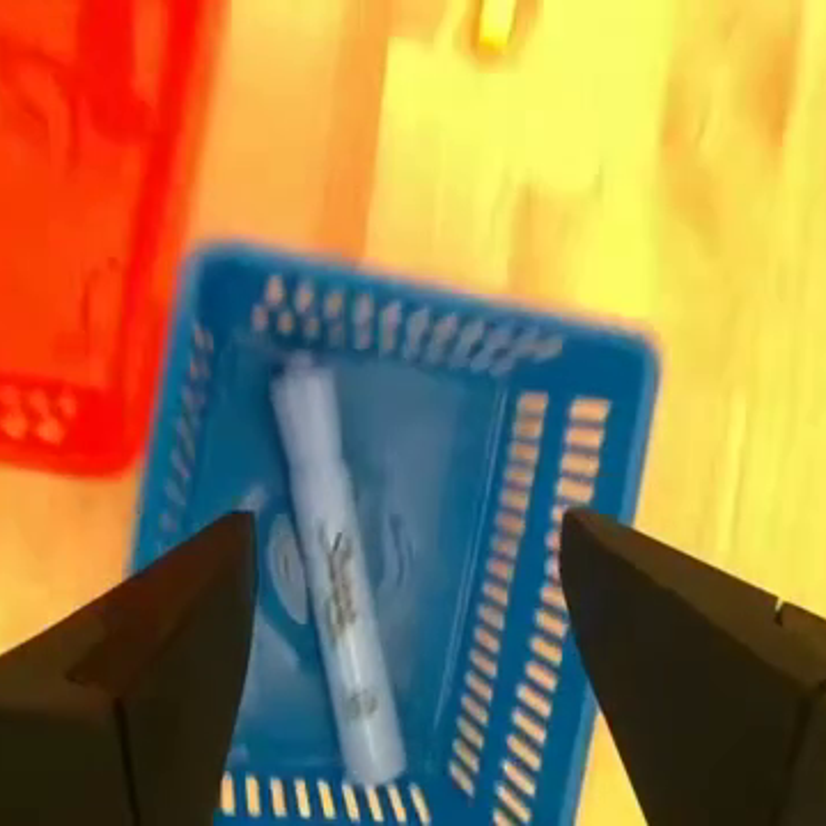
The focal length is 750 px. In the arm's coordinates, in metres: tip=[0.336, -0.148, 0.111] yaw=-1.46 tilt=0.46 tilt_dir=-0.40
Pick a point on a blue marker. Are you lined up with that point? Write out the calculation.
Blue marker: at (331, 570)
Going straight down, the gripper lands at: (302, 504)
Offset right in the picture ≈ 0.008 m
Offset up in the picture ≈ -0.018 m
Picture right, in the arm's axes = (cos(yaw), sin(yaw)) = (cos(-1.46), sin(-1.46)) = (0.111, -0.994)
Picture up, in the arm's axes = (-sin(yaw), cos(yaw)) = (0.994, 0.111)
Move = offset right × picture right + offset up × picture up = 0.008 × (0.111, -0.994) + (-0.018) × (0.994, 0.111) = (-0.017, -0.010) m
Goal = tip + move = (0.336, -0.148) + (-0.017, -0.010) = (0.319, -0.158) m
Distance to move = √((-0.017)² + (-0.010)²) = 0.01972 m
Lined up (within 0.02 m)? 0.01972 < 0.02, so yes
